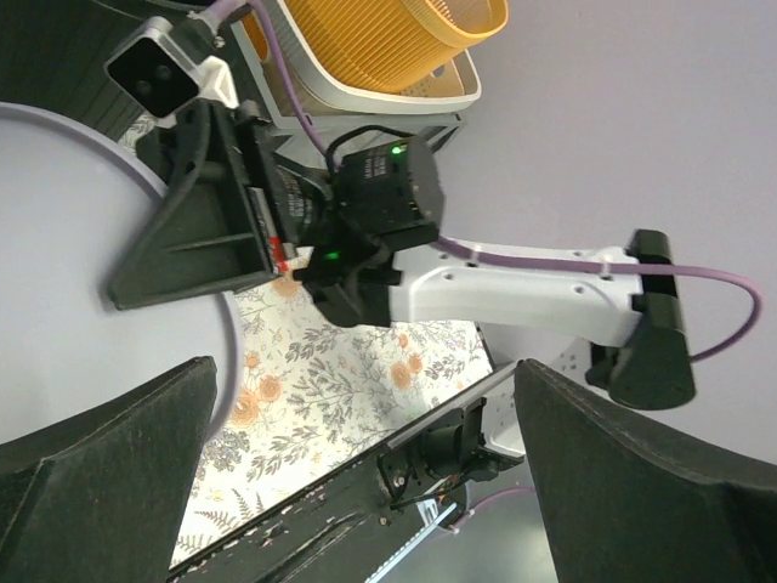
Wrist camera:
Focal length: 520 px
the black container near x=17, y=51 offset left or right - 22.5 cm left.
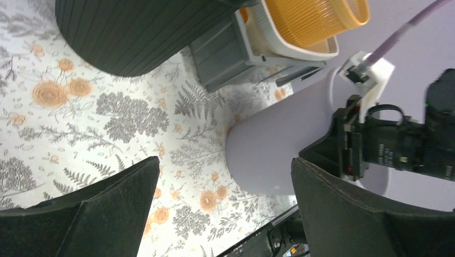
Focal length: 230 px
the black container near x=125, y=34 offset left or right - 13.1 cm left.
